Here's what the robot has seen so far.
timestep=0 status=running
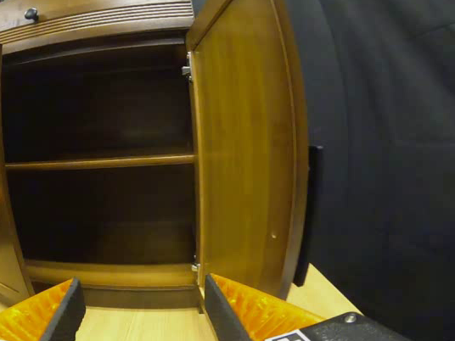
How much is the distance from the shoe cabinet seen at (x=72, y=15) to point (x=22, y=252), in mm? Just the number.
694
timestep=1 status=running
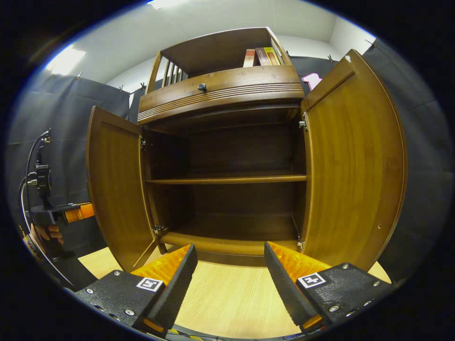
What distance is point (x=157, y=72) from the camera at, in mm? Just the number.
550
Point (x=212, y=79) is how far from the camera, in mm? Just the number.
408
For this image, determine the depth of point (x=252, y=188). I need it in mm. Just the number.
801
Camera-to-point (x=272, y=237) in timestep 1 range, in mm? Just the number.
542
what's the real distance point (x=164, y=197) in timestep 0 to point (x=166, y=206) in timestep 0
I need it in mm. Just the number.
33
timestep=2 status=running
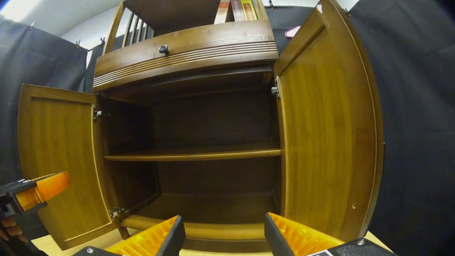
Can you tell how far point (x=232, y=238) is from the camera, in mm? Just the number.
441
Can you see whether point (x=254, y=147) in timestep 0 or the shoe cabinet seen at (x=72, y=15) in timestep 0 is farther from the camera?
shoe cabinet seen at (x=72, y=15) in timestep 0
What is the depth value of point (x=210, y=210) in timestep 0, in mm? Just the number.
391
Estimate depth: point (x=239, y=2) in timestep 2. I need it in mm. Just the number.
584
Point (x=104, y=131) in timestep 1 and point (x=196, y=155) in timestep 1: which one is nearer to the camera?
point (x=104, y=131) in timestep 1
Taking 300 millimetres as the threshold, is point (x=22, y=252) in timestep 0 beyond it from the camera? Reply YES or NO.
YES
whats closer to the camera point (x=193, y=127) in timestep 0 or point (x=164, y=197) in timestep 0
point (x=193, y=127) in timestep 0
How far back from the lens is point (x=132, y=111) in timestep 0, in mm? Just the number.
763
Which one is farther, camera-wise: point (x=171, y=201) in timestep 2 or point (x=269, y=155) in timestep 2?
point (x=171, y=201) in timestep 2
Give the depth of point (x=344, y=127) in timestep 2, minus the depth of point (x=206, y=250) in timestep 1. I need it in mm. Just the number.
-326
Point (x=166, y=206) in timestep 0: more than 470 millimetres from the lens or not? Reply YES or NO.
YES
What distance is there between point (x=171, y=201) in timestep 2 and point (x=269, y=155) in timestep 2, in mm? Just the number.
570
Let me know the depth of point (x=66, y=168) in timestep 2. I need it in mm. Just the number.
342
